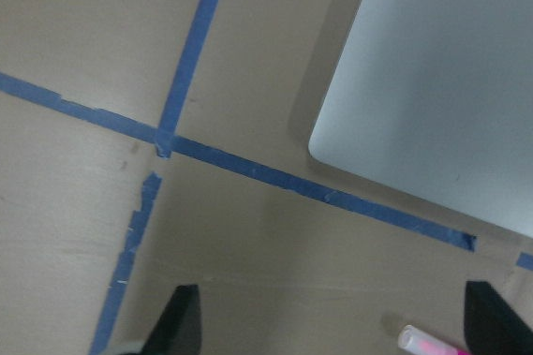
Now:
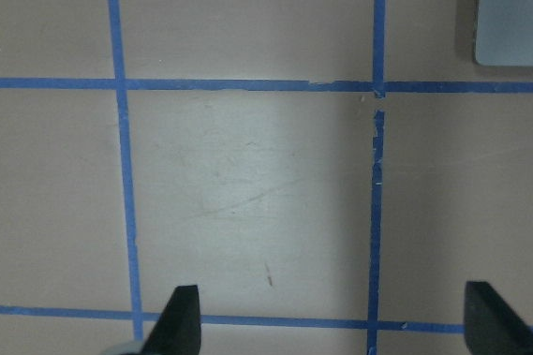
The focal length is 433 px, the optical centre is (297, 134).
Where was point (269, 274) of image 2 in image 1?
out of view
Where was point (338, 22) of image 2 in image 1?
[133, 25]
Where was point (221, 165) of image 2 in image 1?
out of view
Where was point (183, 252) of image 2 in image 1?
out of view
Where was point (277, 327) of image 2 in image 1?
out of view
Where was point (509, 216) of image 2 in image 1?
out of view
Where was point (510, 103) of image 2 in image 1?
[341, 223]
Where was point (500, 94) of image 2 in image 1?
[331, 206]
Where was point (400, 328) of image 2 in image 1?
out of view
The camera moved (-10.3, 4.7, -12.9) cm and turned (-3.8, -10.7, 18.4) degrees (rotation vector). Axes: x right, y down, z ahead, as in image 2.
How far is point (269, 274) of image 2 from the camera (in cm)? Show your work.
Same point in image 1: out of view, so can't triangulate
Depth by eye ≈ 44.1 cm
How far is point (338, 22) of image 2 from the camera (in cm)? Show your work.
Same point in image 1: (133, 25)
Lens distortion: small
Corrected for the turn = (133, 25) rotated by (3.8, 10.7, -18.4) degrees = (189, 44)
Disparity in x = 189 − 338 = -149 px
Pixels from centre = 189 − 297 = -108 px
Depth = (focal length × move right − pixels from centre × move ahead) / disparity = (433 × (-10.3) − (-108) × (-12.9)) / (-149) = (-4459.9 − 1393.2) / (-149) = -5853.1 / (-149) = 39.3 cm
